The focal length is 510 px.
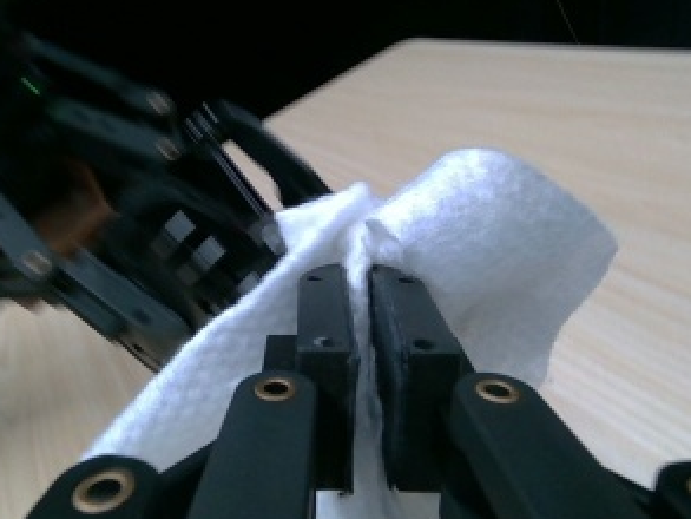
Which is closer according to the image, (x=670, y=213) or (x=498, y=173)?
(x=498, y=173)

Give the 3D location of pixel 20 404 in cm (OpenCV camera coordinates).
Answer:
(-20.6, 9.2, 30.5)

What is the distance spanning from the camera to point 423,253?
110 millimetres

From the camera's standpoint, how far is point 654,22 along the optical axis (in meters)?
1.35

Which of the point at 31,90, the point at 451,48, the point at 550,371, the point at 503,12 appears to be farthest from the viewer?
the point at 503,12

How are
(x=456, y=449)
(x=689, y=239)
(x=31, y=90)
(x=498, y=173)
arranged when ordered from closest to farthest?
(x=456, y=449)
(x=498, y=173)
(x=31, y=90)
(x=689, y=239)

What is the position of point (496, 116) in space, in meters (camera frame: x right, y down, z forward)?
(0.118, -0.113, 0.417)

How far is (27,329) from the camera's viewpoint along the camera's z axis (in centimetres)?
37.2

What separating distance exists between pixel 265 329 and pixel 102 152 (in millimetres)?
107

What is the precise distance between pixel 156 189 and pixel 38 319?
286 millimetres

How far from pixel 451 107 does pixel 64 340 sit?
36.3 cm

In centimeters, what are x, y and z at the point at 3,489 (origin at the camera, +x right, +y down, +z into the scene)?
(-18.2, 12.3, 25.5)

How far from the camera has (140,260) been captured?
156 mm

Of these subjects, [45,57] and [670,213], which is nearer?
[45,57]

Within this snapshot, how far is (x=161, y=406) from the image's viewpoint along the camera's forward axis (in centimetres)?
9.3

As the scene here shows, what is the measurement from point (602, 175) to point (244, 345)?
29.0cm

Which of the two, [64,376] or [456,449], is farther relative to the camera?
[64,376]

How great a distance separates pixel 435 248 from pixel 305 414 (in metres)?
0.06

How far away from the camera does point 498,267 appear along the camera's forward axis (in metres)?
0.12

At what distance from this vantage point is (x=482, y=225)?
4.48 inches

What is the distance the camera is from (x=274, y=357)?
0.275ft

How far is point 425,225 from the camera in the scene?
0.11 m

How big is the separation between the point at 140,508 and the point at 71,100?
0.17 metres
